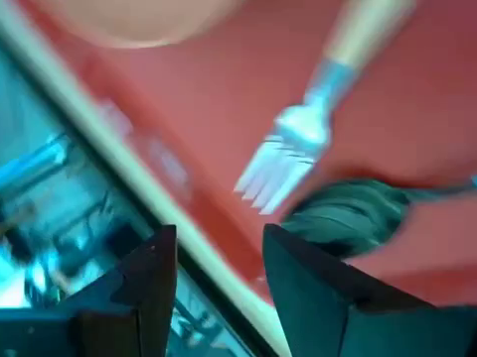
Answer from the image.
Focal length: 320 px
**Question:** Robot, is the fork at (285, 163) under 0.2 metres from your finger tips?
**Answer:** Yes

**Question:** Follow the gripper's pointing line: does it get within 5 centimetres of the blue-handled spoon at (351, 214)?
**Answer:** No

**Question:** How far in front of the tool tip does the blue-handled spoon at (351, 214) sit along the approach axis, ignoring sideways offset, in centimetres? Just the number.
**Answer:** 4.5

